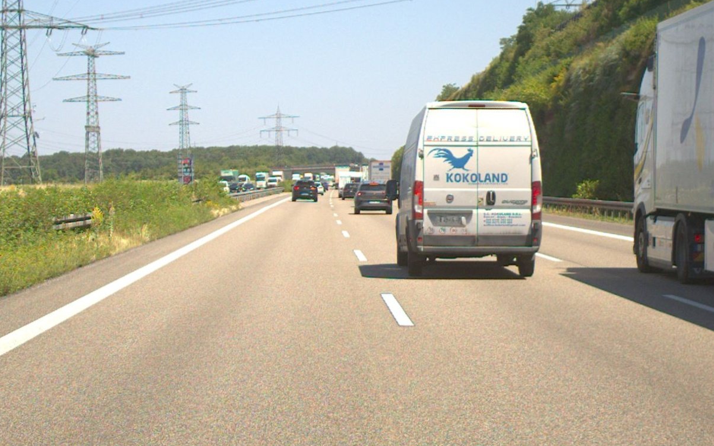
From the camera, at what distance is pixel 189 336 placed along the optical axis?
769 inches

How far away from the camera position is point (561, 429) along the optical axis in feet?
41.2

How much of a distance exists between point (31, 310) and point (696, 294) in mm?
9059

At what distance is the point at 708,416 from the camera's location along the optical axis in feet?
44.0

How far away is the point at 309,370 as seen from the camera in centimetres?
1633

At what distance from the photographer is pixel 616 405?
45.6 ft

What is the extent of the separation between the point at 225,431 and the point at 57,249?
22.1m

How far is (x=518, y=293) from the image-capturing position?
27.1 meters

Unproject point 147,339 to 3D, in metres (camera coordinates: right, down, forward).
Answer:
(-2.01, 1.11, 19.53)

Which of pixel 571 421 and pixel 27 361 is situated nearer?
pixel 571 421

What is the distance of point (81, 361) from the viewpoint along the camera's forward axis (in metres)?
17.0

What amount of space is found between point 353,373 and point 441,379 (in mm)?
707

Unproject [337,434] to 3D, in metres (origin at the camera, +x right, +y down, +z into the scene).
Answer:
(-0.12, 1.28, 12.41)

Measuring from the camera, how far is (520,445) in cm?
1178

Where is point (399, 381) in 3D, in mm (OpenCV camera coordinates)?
(318, 1190, 15397)

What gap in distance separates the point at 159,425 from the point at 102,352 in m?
5.07

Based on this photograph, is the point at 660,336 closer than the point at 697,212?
Yes

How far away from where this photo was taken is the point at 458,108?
99.1 feet

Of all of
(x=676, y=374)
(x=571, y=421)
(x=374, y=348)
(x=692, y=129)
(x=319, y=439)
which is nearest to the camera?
(x=319, y=439)

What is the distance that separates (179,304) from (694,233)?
934 centimetres

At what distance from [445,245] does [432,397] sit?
51.5 ft

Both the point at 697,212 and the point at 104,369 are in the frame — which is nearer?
the point at 104,369

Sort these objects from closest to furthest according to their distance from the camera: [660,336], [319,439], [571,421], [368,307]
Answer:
[319,439] < [571,421] < [660,336] < [368,307]
